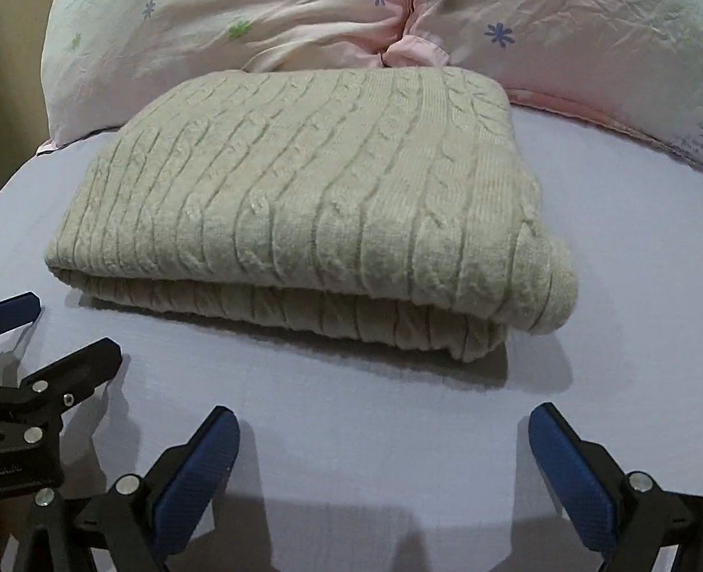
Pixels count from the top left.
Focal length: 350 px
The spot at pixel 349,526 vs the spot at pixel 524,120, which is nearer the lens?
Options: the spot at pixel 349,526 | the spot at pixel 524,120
the spot at pixel 349,526
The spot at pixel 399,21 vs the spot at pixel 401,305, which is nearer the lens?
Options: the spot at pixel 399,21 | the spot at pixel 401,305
the spot at pixel 401,305
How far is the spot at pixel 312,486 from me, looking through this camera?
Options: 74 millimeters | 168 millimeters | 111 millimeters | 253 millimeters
111 millimeters
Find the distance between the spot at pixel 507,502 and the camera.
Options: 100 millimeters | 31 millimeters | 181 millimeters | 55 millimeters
100 millimeters
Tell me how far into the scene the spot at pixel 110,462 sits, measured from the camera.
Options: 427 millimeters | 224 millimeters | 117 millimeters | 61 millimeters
117 millimeters
